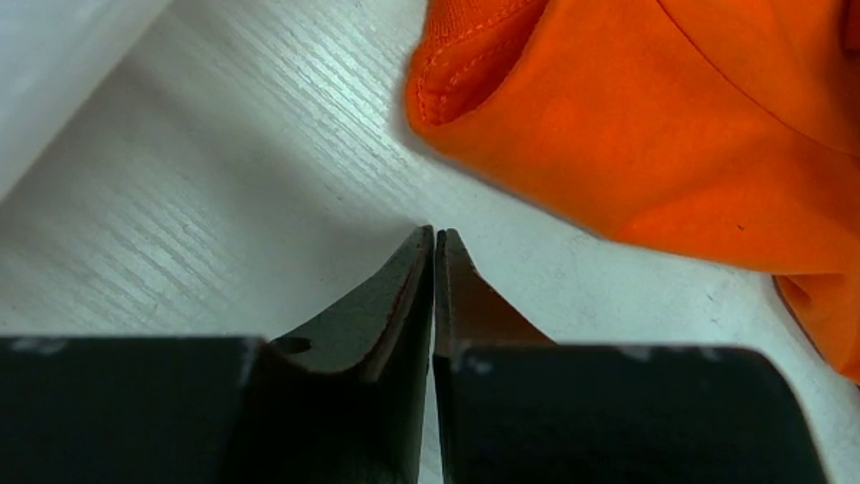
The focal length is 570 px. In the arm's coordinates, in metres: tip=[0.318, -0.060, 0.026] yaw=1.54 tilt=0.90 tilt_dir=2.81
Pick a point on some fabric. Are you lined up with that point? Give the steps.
Fabric: at (658, 63)
Going straight down, the gripper lands at: (428, 234)
Offset right in the picture ≈ 0.071 m
Offset up in the picture ≈ 0.050 m
Picture right, in the arm's axes = (cos(yaw), sin(yaw)) = (cos(1.54), sin(1.54)) = (0.031, 1.000)
Picture up, in the arm's axes = (-sin(yaw), cos(yaw)) = (-1.000, 0.031)
Move = offset right × picture right + offset up × picture up = 0.071 × (0.031, 1.000) + 0.050 × (-1.000, 0.031) = (-0.048, 0.073) m
Goal = tip + move = (0.318, -0.060) + (-0.048, 0.073) = (0.270, 0.013) m
Length of the move = √((-0.048)² + 0.073²) = 0.087 m
Lined up (within 0.02 m)? 0.087 ≥ 0.02, so no
